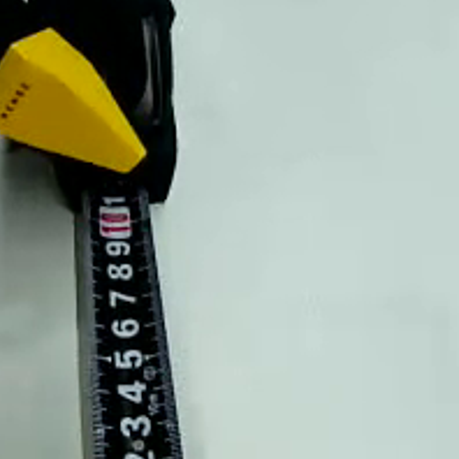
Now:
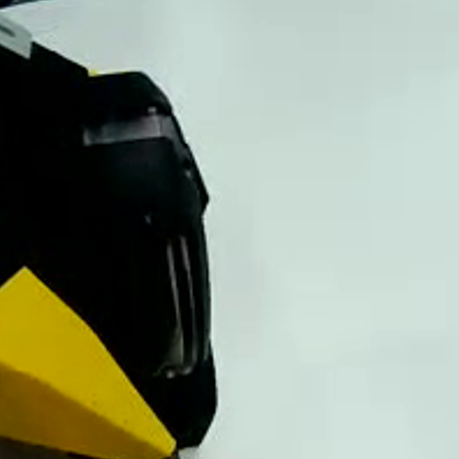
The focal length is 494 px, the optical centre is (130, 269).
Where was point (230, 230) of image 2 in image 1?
[200, 68]
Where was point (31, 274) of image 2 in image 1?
[56, 33]
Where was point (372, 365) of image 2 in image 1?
[309, 157]
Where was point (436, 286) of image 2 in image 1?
[369, 115]
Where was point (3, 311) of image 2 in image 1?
[39, 44]
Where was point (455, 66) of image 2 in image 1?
out of view
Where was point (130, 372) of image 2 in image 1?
[117, 105]
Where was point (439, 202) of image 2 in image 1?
[379, 63]
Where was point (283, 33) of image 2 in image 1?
out of view
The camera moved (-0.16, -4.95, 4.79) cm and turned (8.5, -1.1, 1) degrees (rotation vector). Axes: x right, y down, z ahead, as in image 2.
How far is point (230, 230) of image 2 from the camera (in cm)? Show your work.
Match in image 1: (200, 68)
Lens distortion: too large to triangulate
Estimated depth ≈ 18.9 cm
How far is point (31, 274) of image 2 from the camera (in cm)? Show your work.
Match in image 1: (56, 33)
Lens distortion: too large to triangulate
Estimated depth ≈ 9.0 cm
